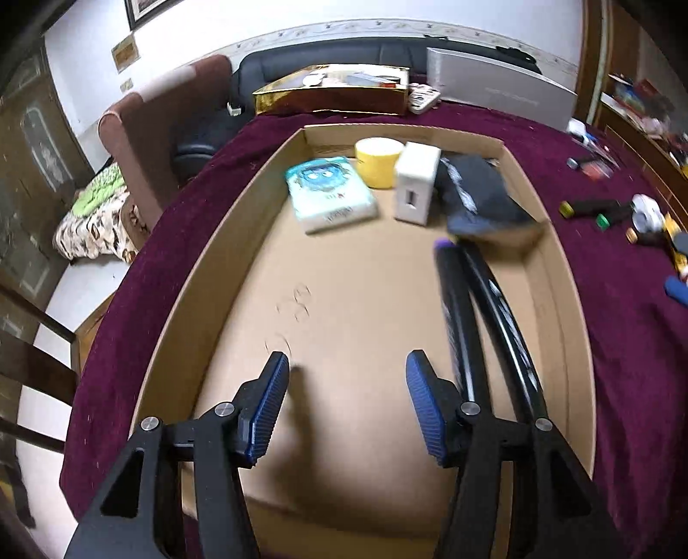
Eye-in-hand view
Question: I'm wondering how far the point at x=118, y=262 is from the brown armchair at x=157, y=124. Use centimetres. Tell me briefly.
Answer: Around 106.3 cm, point to point.

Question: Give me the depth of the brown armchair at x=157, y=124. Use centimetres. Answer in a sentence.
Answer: It's 81.2 cm away.

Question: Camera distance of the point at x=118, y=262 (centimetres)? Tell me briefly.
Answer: Roughly 133.6 cm.

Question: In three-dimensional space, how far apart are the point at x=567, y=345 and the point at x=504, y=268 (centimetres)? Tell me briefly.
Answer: About 7.0 cm, straight-line.

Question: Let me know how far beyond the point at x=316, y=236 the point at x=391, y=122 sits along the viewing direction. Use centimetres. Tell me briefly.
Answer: Approximately 12.0 cm.

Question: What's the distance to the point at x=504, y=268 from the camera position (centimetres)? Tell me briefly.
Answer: 15.4 cm from the camera.

